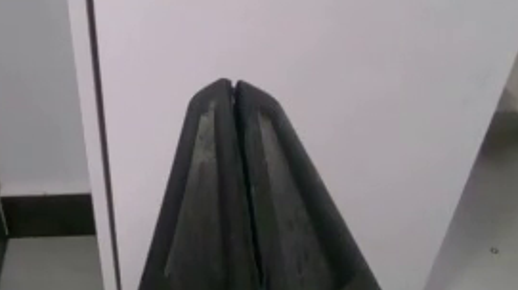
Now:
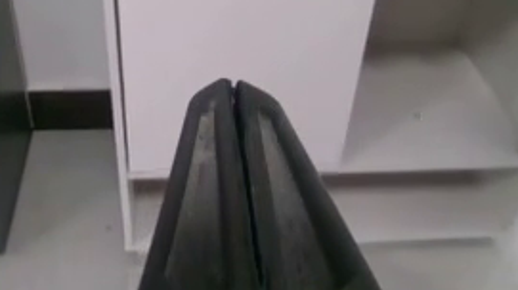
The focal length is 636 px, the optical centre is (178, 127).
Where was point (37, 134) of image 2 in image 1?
[14, 243]
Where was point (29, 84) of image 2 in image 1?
[1, 188]
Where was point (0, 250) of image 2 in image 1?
out of view
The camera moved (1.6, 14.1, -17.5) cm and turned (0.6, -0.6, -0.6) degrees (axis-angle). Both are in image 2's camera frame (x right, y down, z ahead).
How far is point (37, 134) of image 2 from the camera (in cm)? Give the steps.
Match in image 1: (14, 243)
Lens distortion: small
Corrected for the turn = (14, 243) rotated by (-0.6, 0.6, 0.6) degrees = (20, 248)
Disparity in y = 248 - 134 = 114 px
Pixels from centre = 248 - 127 = 121 px
Depth = (focal length * move down - pixels from centre * move ahead) / disparity = (636 * 14.1 - 121 * (-17.5)) / 114 = (8967.6 - (-2117.5)) / 114 = 11085.1 / 114 = 97.2 cm
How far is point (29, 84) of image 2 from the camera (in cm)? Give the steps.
Match in image 1: (1, 188)
Lens distortion: small
Corrected for the turn = (1, 188) rotated by (-0.6, 0.6, 0.6) degrees = (7, 193)
Disparity in y = 193 - 84 = 109 px
Pixels from centre = 193 - 127 = 66 px
Depth = (focal length * move down - pixels from centre * move ahead) / disparity = (636 * 14.1 - 66 * (-17.5)) / 109 = (8967.6 - (-1155)) / 109 = 10122.6 / 109 = 92.9 cm
